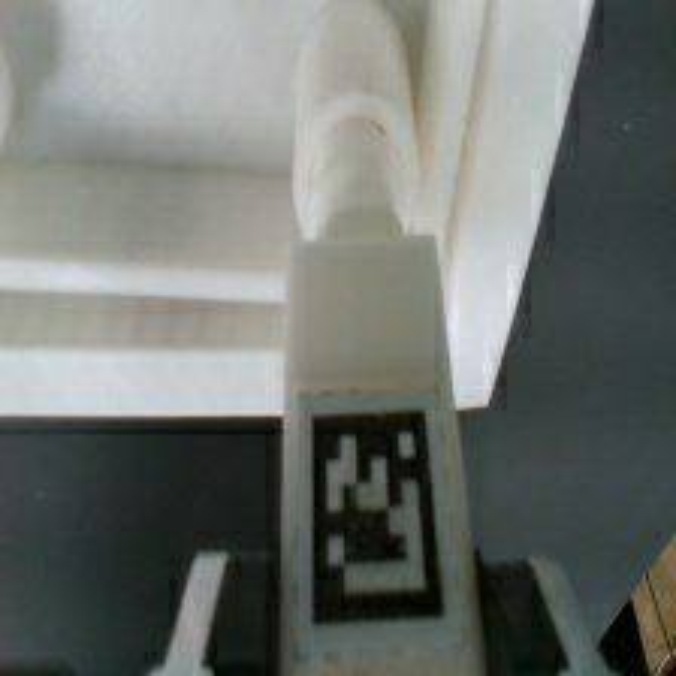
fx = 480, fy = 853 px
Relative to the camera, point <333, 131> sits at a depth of 10.5 cm.
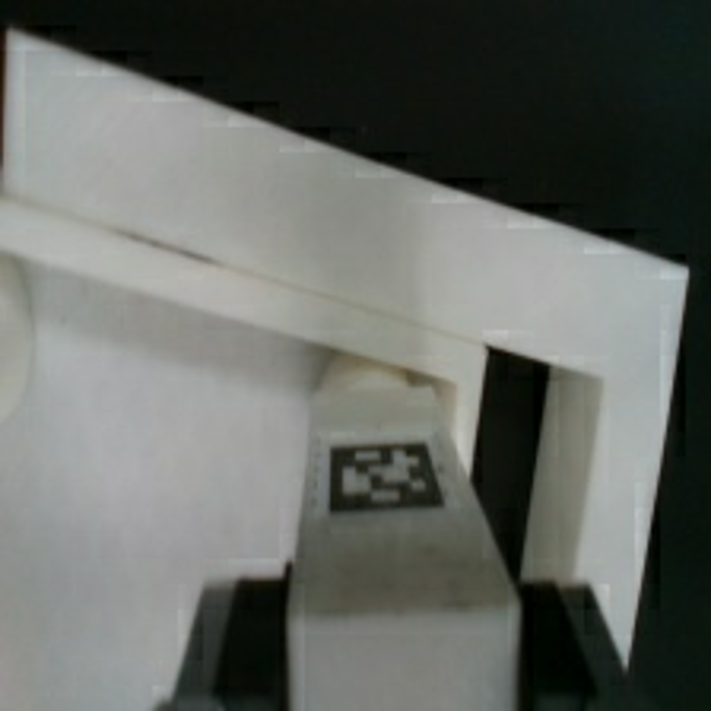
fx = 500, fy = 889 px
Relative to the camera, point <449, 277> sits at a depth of 12.8 cm.
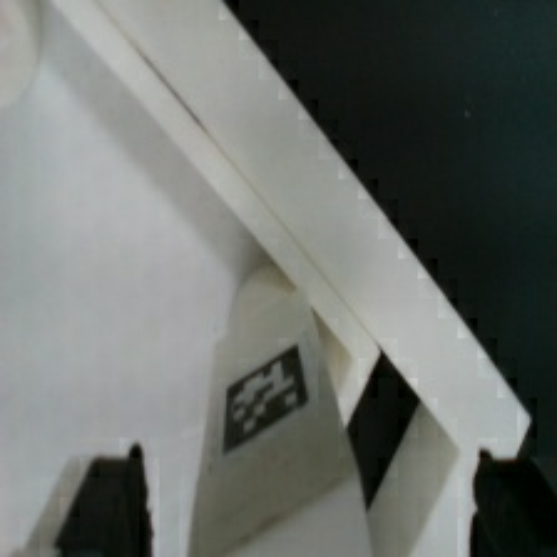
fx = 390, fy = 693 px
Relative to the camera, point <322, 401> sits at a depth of 8.1 cm.
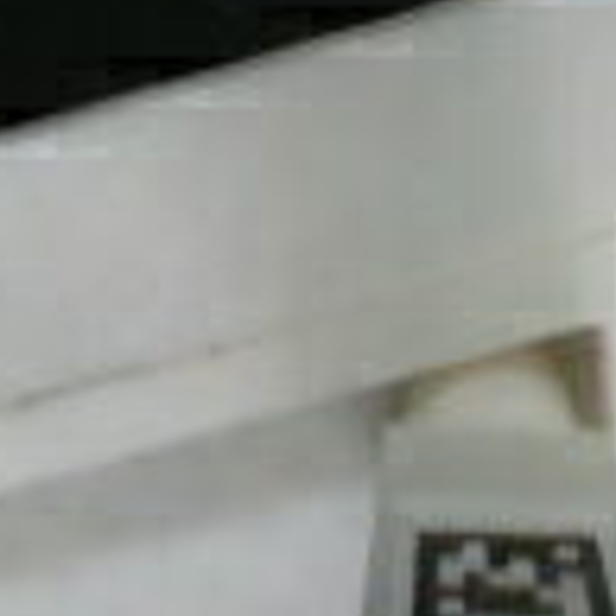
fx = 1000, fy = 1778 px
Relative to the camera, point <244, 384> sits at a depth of 14.5 cm.
